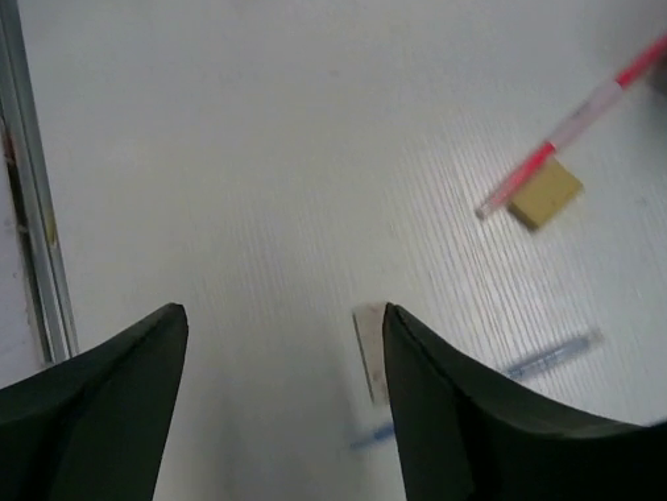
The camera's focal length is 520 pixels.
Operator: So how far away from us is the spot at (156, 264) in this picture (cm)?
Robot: approx. 31.7 centimeters
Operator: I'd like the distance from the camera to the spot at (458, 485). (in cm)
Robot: approx. 8.3 centimeters
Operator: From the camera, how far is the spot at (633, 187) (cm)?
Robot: approx. 28.8 centimeters
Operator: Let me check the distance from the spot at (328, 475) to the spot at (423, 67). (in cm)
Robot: approx. 24.3 centimeters
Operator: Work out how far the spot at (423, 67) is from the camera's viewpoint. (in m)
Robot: approx. 0.314 meters
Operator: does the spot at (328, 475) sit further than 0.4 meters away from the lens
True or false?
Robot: false
